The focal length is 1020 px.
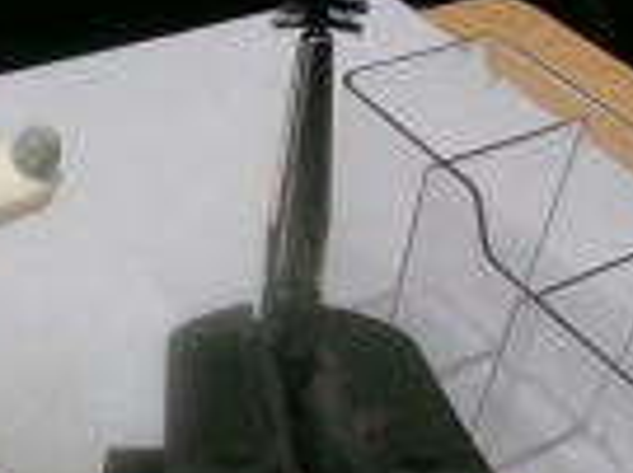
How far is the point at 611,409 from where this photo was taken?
249mm

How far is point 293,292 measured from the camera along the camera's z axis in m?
0.090

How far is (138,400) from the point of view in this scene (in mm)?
328

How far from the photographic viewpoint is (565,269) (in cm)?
32.4

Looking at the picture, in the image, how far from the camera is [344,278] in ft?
1.104

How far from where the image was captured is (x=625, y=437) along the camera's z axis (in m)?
0.248

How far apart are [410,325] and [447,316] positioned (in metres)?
0.019

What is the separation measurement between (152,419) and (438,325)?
0.097 metres

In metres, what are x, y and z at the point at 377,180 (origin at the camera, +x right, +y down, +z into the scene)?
(0.017, -0.016, 0.305)

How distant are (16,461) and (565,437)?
161 millimetres

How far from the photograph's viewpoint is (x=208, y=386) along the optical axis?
0.087 m

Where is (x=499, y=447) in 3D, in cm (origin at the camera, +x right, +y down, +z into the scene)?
(5.0, 6.0, 28.9)

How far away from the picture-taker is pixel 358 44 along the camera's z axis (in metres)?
0.530

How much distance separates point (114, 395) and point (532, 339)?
0.456 ft

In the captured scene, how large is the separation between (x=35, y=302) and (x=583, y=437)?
196mm

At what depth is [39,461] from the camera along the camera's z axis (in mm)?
304

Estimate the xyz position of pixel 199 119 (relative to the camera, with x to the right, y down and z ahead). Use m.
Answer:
(-0.054, -0.051, 0.462)
